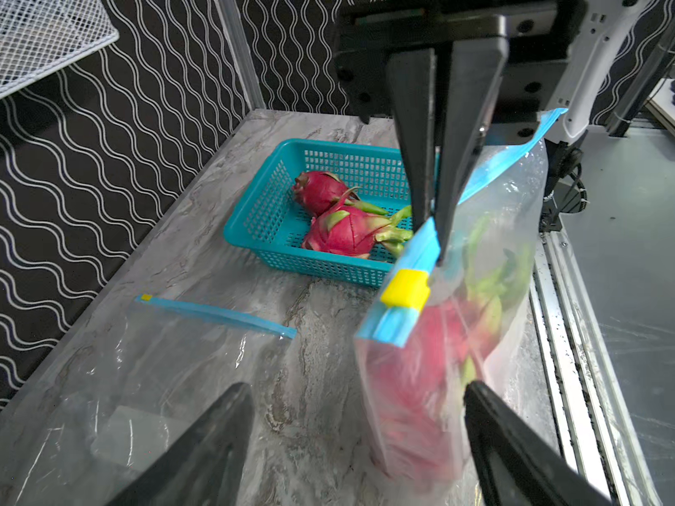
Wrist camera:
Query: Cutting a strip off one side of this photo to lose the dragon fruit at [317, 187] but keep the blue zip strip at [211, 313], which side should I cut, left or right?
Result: right
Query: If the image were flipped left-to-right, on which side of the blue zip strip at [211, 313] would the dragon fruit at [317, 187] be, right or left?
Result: left
